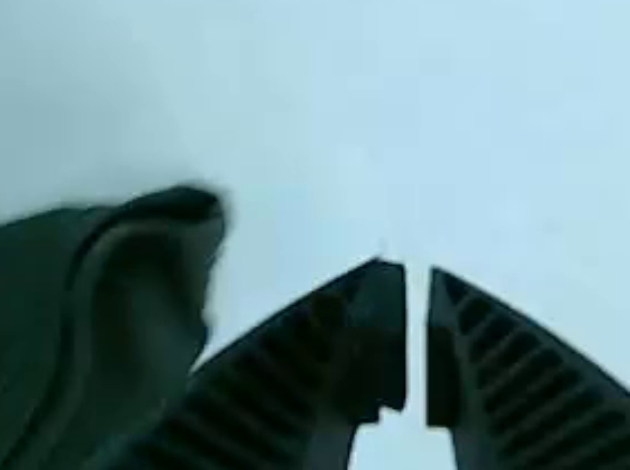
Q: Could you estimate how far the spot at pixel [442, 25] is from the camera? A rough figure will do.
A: The scene depth at the spot at pixel [442, 25] is 25 cm.
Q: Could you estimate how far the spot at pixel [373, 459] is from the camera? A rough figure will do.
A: The scene depth at the spot at pixel [373, 459] is 26 cm.
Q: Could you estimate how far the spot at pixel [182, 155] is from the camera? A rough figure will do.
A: The scene depth at the spot at pixel [182, 155] is 26 cm.
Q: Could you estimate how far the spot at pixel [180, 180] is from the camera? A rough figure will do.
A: The scene depth at the spot at pixel [180, 180] is 27 cm.
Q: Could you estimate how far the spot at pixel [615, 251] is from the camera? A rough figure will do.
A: The scene depth at the spot at pixel [615, 251] is 24 cm.
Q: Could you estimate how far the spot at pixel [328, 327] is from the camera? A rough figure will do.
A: The scene depth at the spot at pixel [328, 327] is 12 cm.
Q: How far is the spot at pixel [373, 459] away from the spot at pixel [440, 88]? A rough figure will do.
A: The segment joining the spot at pixel [373, 459] and the spot at pixel [440, 88] has a length of 9 cm.
